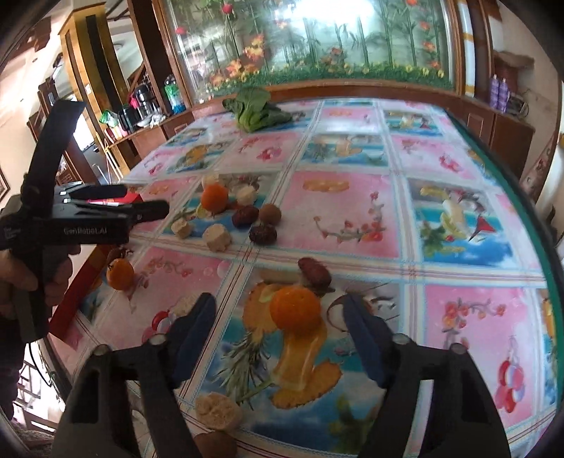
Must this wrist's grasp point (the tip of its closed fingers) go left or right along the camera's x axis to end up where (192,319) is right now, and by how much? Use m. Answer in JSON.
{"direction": "left", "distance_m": 0.038}

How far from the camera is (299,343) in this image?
13.4 centimetres

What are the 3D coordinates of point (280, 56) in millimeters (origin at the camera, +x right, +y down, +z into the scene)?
(3, -1091, 969)

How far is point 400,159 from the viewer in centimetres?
26.1

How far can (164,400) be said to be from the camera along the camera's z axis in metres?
0.042

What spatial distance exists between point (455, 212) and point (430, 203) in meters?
0.033

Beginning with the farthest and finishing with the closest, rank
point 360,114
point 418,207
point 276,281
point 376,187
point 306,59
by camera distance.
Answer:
point 306,59 → point 360,114 → point 376,187 → point 418,207 → point 276,281

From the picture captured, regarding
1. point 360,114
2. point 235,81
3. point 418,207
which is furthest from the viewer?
point 235,81

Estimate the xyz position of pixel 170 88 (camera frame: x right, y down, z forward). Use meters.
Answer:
(-0.762, -1.047, 1.113)

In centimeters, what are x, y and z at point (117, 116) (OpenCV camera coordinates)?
(-145.2, -108.9, 130.7)

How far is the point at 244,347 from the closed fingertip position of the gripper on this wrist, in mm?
49

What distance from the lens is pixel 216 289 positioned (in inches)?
6.98

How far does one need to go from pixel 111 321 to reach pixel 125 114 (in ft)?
6.015

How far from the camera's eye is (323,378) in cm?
11.4

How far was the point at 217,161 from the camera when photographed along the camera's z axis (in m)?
0.361

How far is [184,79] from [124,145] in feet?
3.375

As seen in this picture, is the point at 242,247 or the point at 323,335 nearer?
the point at 323,335

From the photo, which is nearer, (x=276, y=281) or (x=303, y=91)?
(x=276, y=281)

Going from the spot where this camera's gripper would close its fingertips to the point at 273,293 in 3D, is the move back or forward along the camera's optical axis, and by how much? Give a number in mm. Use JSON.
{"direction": "forward", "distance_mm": 36}

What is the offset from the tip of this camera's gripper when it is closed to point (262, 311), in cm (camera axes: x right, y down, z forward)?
(-1.4, 1.8, 2.7)

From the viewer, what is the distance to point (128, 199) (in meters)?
0.300

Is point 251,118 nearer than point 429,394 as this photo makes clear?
No

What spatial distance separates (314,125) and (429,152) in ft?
0.758

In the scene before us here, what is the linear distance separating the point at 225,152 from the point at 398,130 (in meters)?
0.338

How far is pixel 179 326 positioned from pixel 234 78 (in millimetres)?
1491

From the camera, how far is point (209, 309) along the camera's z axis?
0.317 feet

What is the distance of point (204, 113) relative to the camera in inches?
50.26
